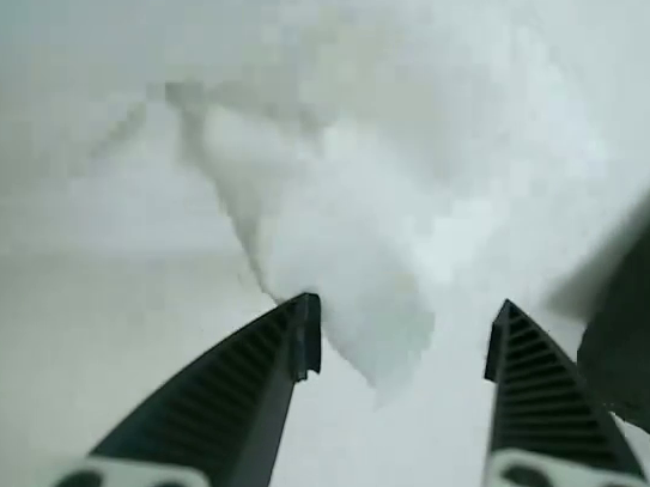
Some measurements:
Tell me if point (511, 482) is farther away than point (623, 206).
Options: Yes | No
No
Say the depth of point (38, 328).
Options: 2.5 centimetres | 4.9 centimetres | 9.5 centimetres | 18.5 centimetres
18.5 centimetres
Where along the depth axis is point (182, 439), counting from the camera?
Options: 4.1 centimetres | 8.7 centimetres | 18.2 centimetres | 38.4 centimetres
8.7 centimetres
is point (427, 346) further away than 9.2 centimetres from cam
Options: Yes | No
Yes
